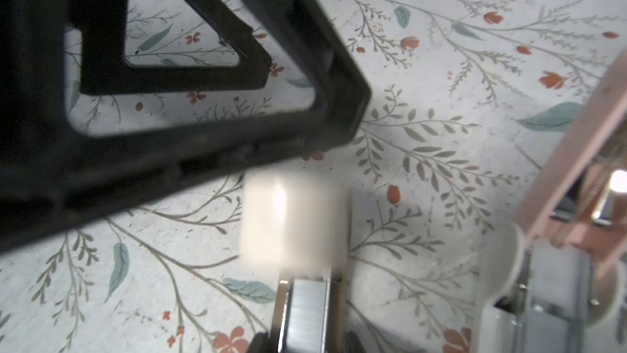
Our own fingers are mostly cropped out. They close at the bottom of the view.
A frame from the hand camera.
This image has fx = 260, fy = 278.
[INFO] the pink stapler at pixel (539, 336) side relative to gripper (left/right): right
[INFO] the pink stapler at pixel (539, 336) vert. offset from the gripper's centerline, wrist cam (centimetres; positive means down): -2.0
